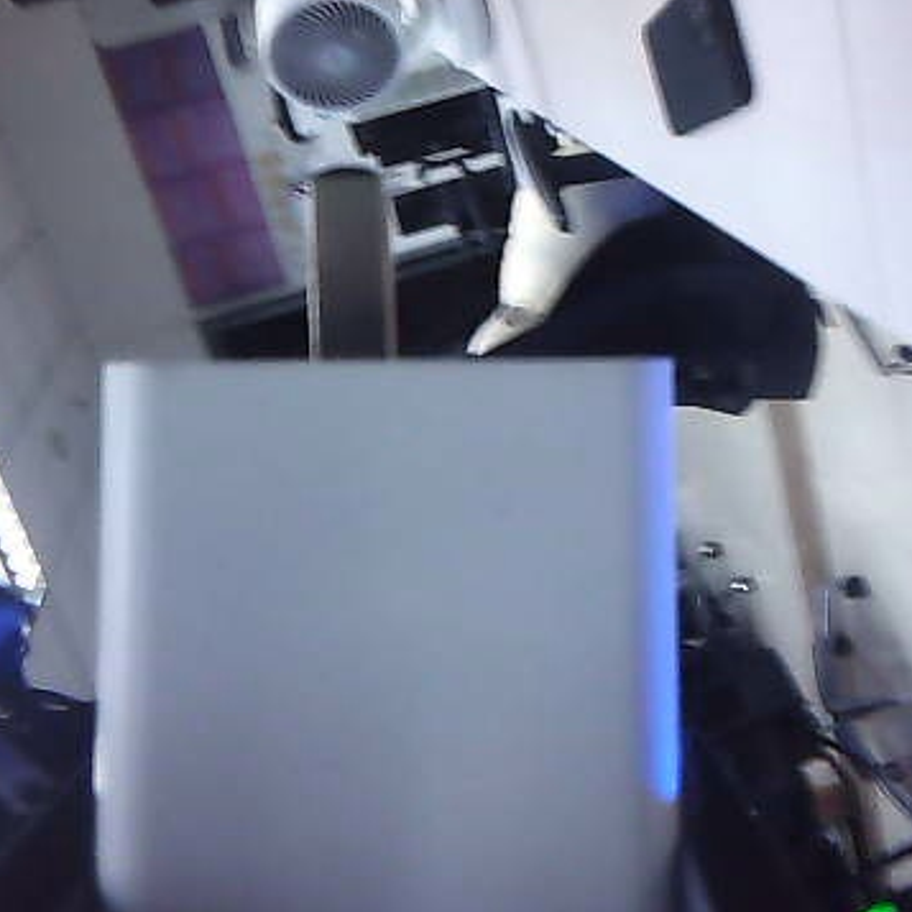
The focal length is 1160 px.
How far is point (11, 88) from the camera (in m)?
6.308
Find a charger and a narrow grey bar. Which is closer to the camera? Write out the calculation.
Charger: at (392, 622), depth ~ 8.4 cm
Narrow grey bar: at (351, 266), depth ~ 11.2 cm
Compare the depths: 8.4 < 11.2
Answer: charger
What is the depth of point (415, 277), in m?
5.897
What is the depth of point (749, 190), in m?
0.734
